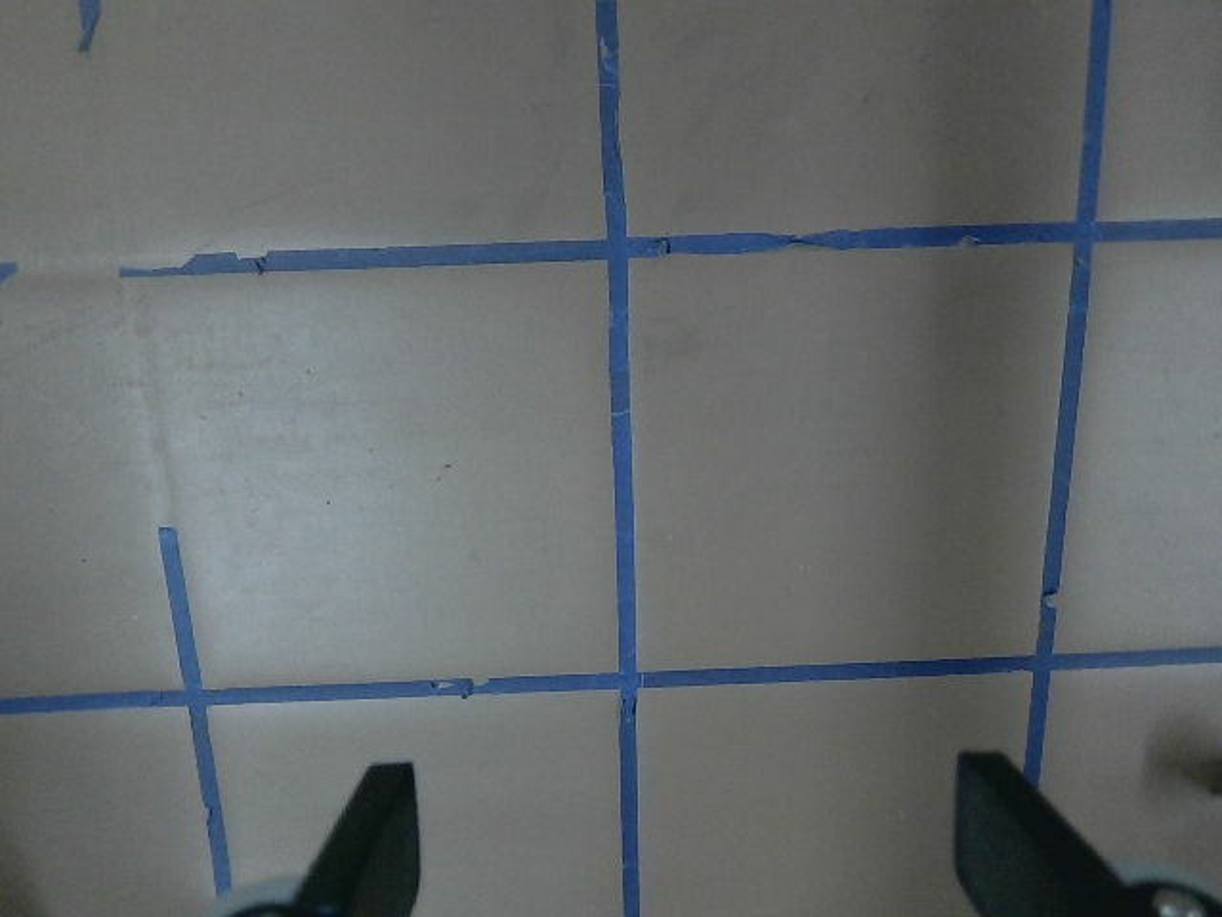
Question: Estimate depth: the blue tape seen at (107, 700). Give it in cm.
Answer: 49.9

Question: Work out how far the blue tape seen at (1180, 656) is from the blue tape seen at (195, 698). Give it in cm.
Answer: 56.6

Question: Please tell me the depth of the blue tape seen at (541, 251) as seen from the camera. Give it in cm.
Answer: 44.3

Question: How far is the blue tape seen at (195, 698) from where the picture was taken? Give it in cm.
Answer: 50.0

